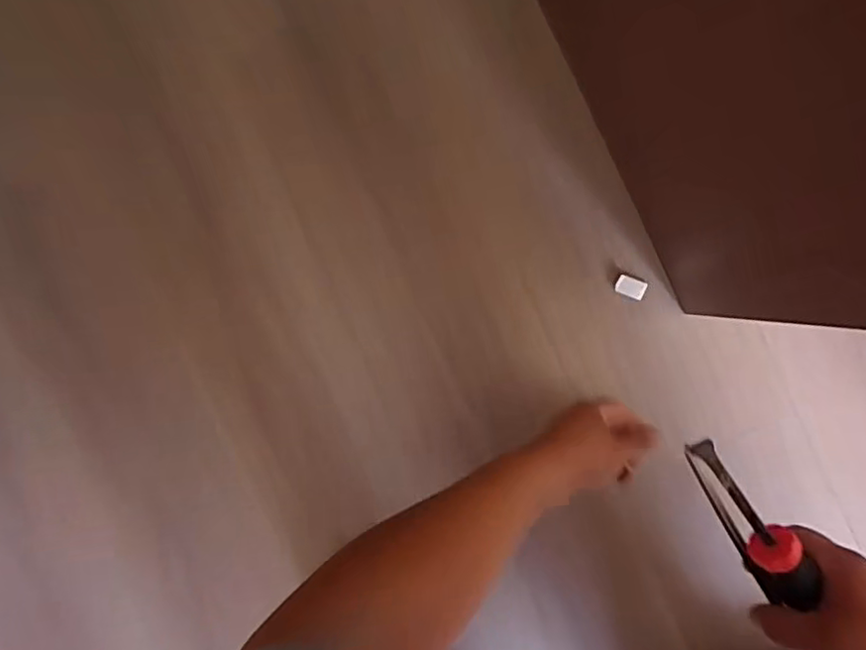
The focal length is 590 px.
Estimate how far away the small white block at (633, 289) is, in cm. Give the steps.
Edge pixels: (615, 280), (645, 293)
Physical size: about 3.4 cm
Size in pixels = sqrt((645 - 615)^2 + (293 - 280)^2) = 33 px
Distance = focal length * physical size / size in pixels = 590 * 3.4 / 33 = 60.8 cm
